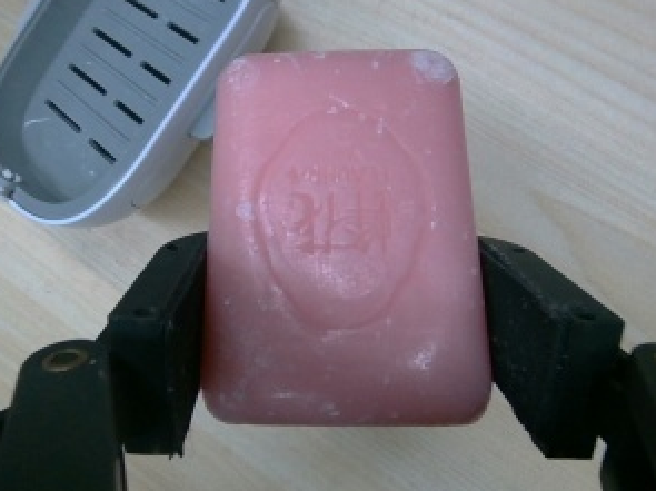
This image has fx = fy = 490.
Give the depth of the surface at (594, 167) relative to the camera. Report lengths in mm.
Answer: about 181 mm
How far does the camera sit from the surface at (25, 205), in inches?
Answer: about 6.0 in
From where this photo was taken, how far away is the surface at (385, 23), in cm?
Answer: about 18.9 cm
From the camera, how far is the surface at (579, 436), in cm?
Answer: about 7.5 cm
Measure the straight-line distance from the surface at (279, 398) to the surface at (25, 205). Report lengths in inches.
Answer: about 4.8 in
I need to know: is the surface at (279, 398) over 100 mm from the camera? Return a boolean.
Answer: false
